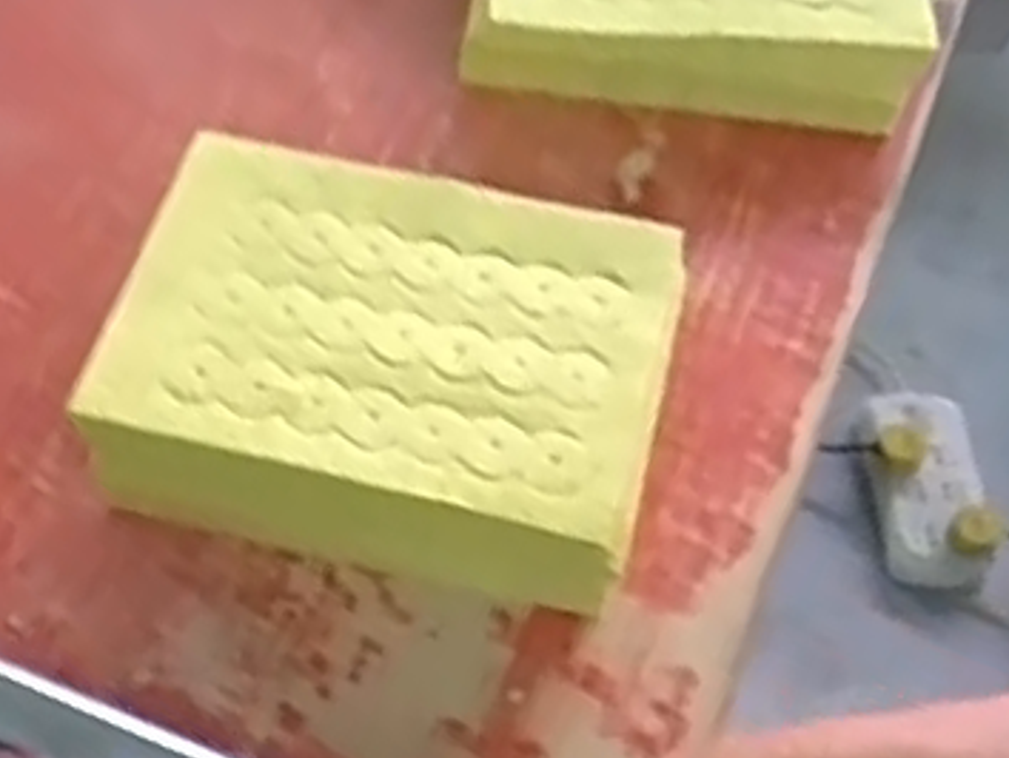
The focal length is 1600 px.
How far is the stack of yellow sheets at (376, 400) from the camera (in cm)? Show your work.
Edges: (106, 318), (653, 439)
Physical size ~ 17.7 cm
Apparent size = sqrt((653 - 106)**2 + (439 - 318)**2) = 560 px
Distance from the camera = focal length * physical size / apparent size = 1600 * 17.7 / 560 = 50.6 cm
